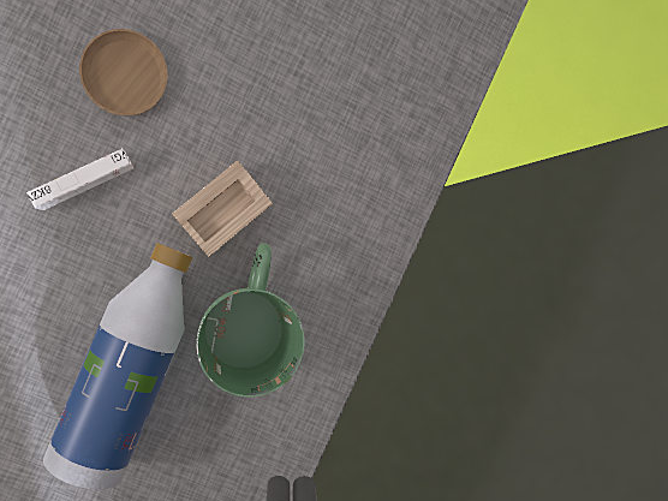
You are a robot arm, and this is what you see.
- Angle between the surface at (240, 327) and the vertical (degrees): 90°
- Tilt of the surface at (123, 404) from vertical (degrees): 71°
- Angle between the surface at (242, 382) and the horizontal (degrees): 85°
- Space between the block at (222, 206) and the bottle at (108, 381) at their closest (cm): 0.9 centimeters
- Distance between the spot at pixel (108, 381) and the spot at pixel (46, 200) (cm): 14.6 centimeters
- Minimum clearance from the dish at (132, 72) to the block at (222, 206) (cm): 7.7 centimeters
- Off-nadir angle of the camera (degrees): 15°
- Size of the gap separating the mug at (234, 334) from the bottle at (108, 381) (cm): 1.2 centimeters
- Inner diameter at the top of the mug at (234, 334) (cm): 7.7 centimeters
